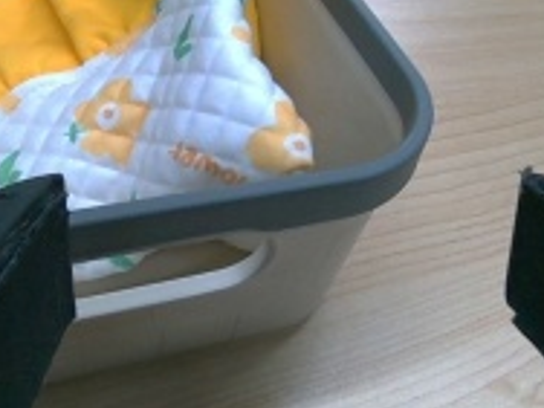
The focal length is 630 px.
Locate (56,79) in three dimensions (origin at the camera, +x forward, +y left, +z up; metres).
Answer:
(0.226, 0.080, 0.046)

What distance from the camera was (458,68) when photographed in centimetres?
34.6

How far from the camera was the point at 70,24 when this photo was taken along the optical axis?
9.23 inches

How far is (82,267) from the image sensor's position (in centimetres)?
20.3

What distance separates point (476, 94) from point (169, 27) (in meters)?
0.187

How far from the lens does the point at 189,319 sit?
18.6 centimetres

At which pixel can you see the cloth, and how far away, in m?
[140, 76], 0.210 m

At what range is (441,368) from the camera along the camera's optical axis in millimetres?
226

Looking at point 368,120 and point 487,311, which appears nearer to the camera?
point 368,120

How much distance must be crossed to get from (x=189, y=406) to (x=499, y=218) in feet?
0.514

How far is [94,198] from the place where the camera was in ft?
0.677

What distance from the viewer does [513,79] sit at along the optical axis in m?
0.348

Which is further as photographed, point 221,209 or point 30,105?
point 30,105

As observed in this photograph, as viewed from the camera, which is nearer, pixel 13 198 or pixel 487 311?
pixel 13 198

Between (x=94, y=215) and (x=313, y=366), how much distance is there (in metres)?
0.114

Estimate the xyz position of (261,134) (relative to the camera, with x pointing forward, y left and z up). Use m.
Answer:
(0.177, 0.003, 0.020)

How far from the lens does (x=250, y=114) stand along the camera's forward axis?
17.8 centimetres

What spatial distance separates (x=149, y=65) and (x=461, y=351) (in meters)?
0.150
